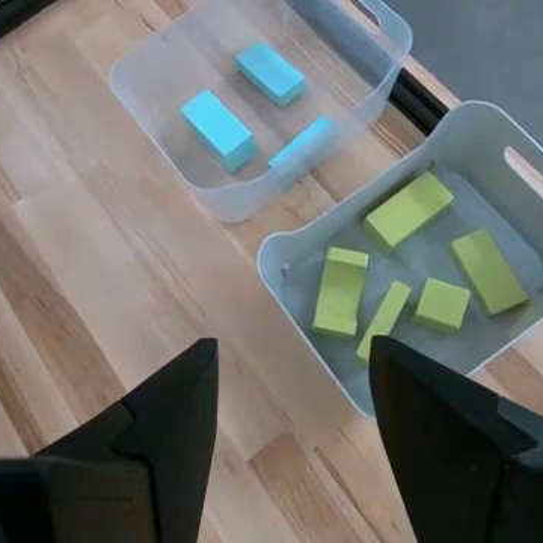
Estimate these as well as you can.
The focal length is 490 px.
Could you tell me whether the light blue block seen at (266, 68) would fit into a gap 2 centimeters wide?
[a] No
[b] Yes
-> a
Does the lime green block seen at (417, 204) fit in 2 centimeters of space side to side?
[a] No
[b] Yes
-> a
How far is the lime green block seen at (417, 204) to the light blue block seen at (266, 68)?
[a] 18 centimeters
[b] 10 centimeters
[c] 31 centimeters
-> a
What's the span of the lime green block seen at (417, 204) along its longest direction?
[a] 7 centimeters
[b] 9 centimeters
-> a
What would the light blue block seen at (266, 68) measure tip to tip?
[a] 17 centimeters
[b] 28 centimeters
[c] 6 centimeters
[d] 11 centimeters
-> c
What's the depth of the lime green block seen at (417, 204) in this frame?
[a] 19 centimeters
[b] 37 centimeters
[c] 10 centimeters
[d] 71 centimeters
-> b
